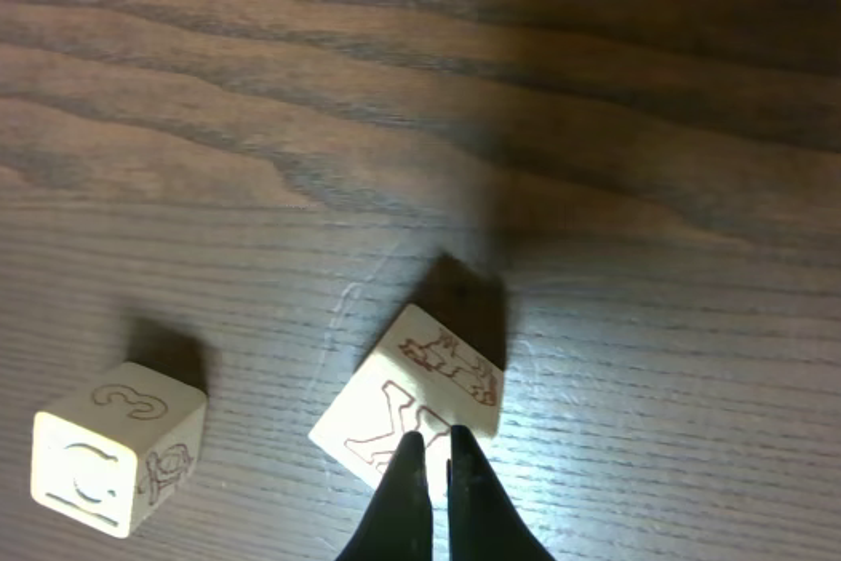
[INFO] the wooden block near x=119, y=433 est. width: 4.3 cm
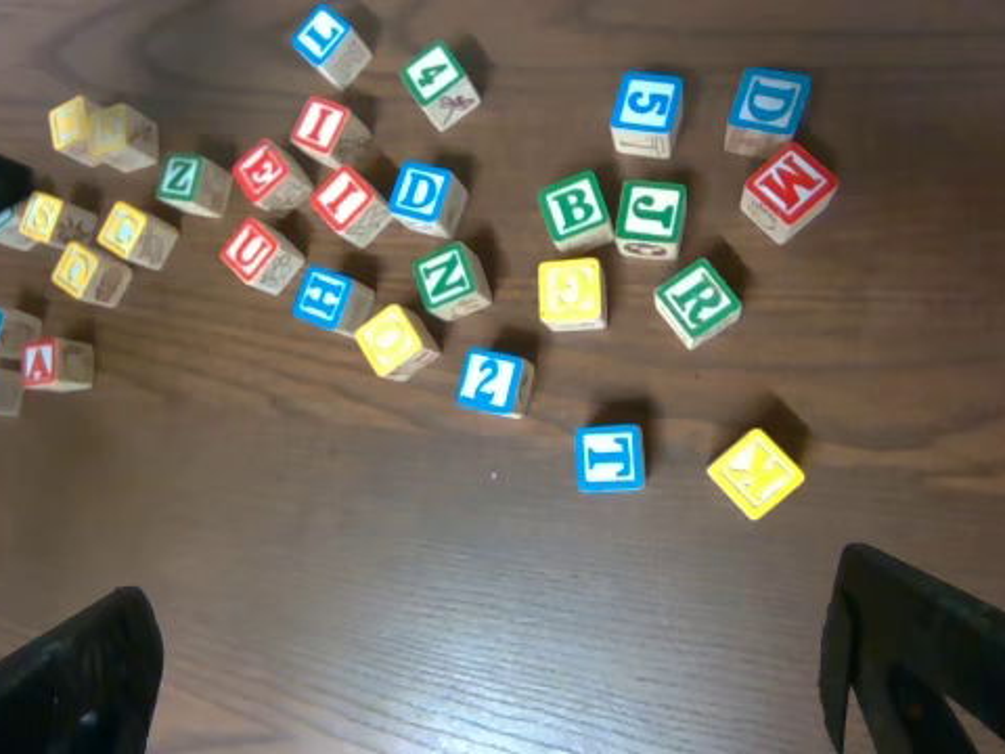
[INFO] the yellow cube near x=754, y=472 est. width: 3.0 cm
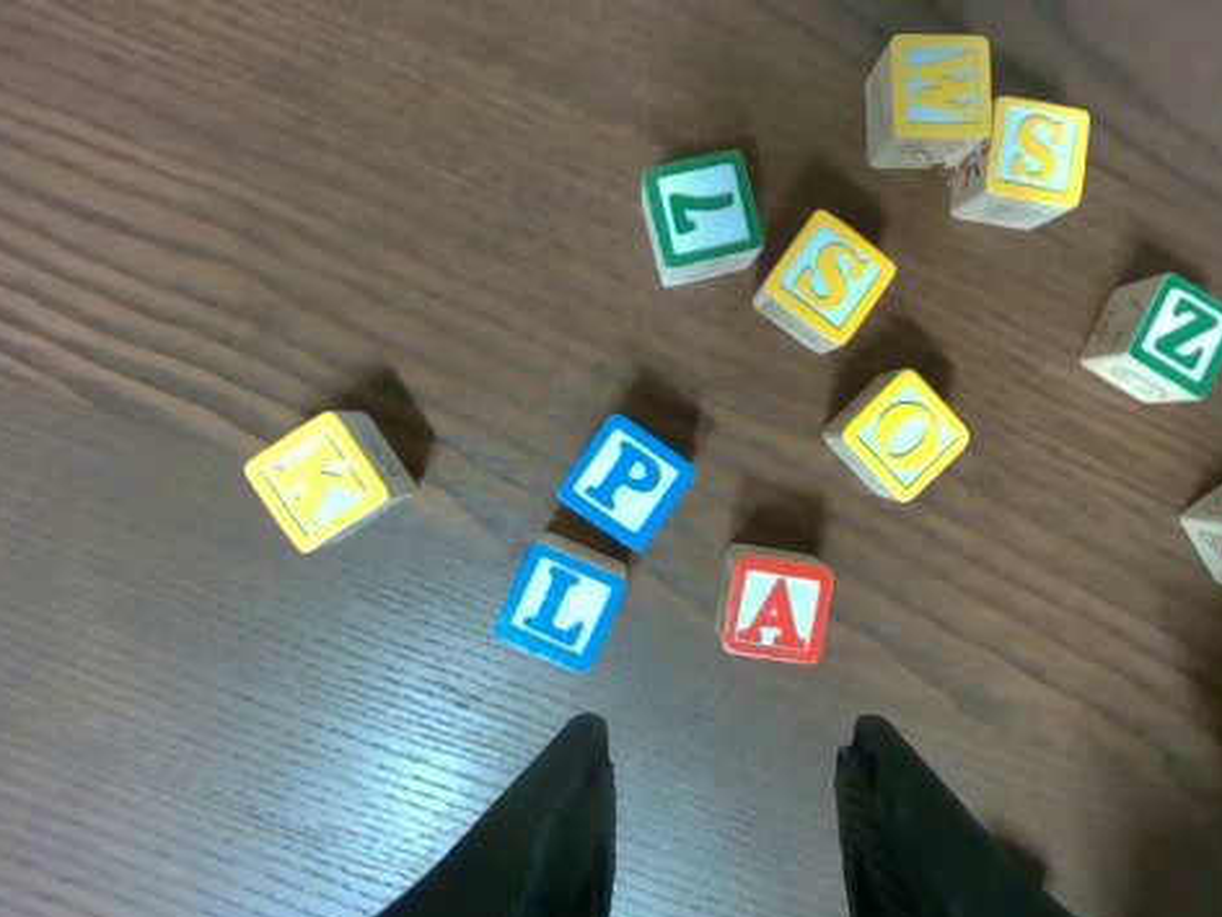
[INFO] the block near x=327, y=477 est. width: 3.6 cm
